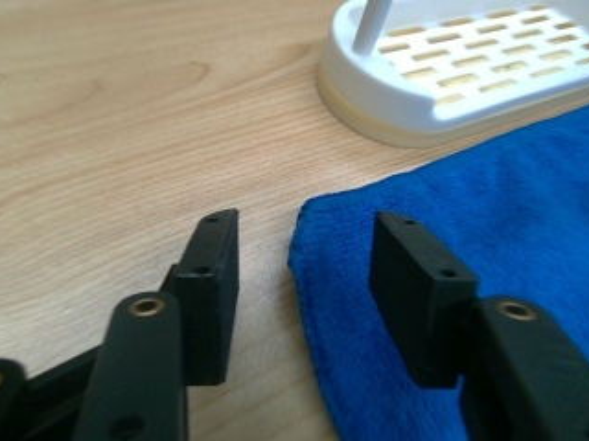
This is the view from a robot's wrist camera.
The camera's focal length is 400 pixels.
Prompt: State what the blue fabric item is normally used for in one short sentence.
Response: It is normally used for wiping or drying things.

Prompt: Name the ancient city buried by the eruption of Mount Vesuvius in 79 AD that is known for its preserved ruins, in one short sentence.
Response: The city was Pompeii.

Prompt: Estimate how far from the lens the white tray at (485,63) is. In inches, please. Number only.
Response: 7.0

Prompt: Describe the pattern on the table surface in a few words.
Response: Light wood grain

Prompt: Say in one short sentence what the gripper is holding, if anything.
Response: The gripper's jaws are open and it isn't holding anything.

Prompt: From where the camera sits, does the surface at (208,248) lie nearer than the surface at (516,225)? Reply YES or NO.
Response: YES

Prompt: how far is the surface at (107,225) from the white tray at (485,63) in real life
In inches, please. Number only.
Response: 6.6

